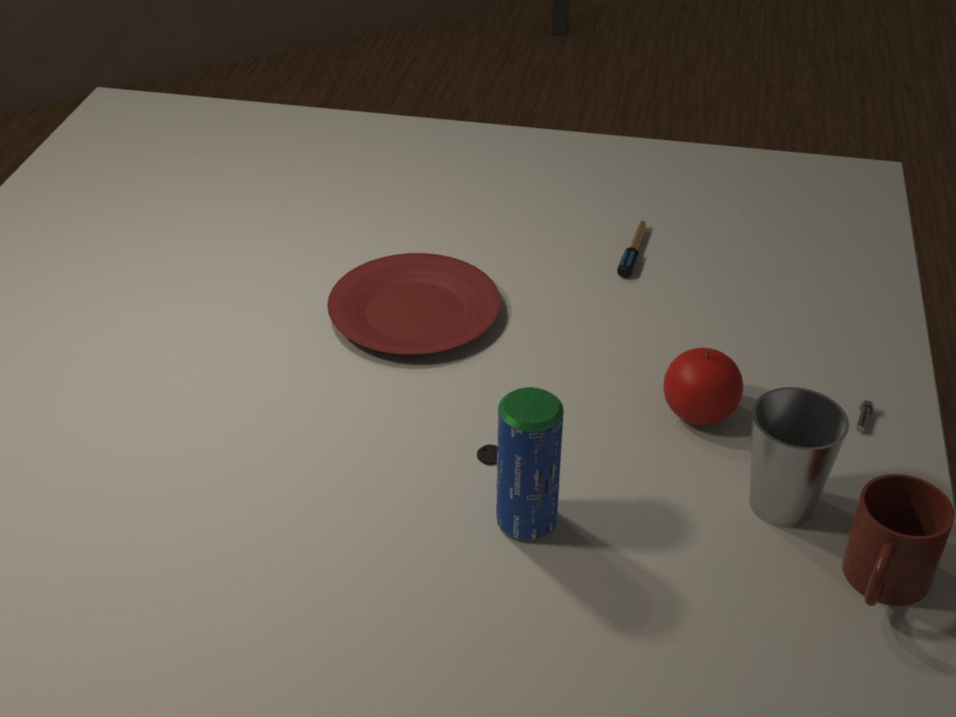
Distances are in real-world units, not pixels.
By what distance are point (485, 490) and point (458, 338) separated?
8.24 inches

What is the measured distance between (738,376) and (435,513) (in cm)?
31.1

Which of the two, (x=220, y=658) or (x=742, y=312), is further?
(x=742, y=312)

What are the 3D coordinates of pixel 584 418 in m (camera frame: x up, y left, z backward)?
(-0.058, -0.102, -1.181)

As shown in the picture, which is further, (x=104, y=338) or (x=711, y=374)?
(x=104, y=338)

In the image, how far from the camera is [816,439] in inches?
42.04

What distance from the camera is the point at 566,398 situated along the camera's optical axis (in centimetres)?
120.4

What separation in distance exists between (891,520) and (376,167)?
31.59 inches

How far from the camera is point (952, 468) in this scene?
2.263m

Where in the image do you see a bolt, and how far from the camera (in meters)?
(864,414), 1.171 meters

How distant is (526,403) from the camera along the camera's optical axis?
3.256 feet

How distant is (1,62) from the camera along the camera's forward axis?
3.271 metres

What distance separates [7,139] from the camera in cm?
324.2

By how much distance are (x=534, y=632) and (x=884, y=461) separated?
38.6 cm

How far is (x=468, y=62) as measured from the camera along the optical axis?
361.3 cm

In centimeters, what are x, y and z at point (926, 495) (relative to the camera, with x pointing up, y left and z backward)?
(-11.3, -36.7, -100.5)

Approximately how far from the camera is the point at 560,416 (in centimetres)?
98.5

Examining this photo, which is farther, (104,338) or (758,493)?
(104,338)

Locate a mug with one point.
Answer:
[893,554]
